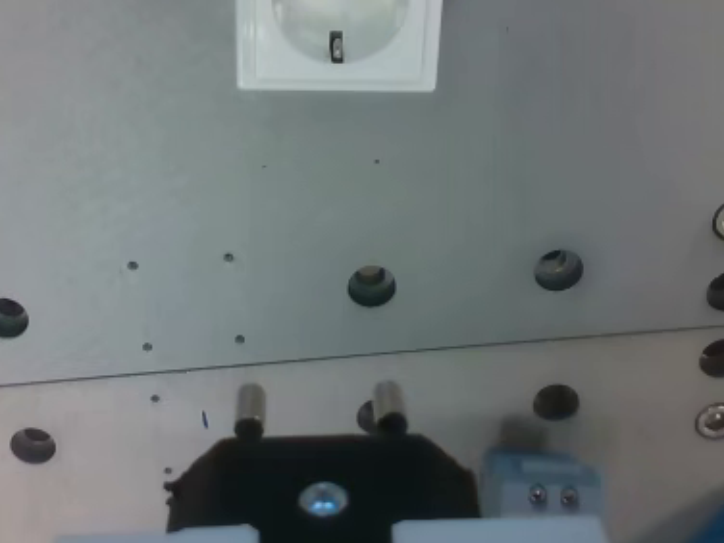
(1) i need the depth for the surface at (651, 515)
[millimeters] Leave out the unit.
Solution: 500
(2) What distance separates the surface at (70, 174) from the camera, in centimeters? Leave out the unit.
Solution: 41.2
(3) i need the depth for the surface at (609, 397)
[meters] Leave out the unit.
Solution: 0.471
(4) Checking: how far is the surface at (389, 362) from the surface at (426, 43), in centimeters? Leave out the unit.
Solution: 15.2
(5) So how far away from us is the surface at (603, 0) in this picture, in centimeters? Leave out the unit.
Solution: 39.3
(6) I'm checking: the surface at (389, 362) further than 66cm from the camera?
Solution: no
